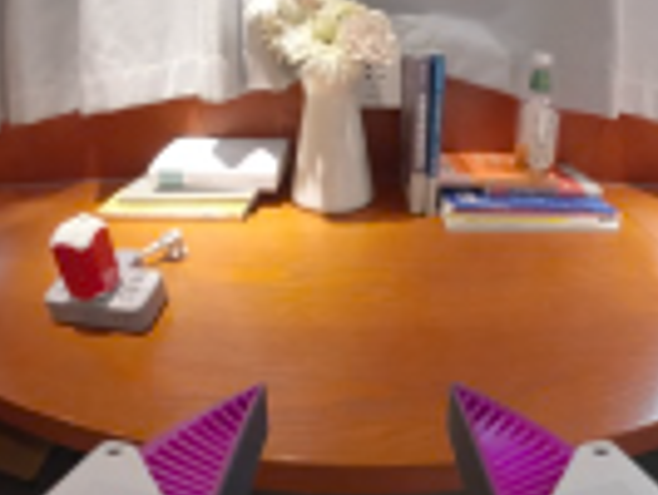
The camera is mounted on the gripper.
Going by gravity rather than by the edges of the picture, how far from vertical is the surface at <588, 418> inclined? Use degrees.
90
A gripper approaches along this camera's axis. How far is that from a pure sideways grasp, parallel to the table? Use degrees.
29
